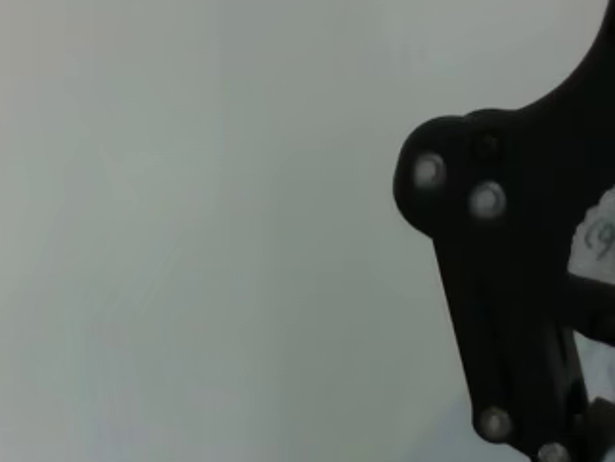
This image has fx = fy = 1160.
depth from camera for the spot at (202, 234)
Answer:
44.6 centimetres
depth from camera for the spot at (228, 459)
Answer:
38.3 centimetres
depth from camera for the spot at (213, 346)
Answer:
41.2 centimetres
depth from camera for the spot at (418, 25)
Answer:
41.3 centimetres
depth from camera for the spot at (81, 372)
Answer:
44.2 centimetres
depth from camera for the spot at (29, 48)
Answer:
57.5 centimetres
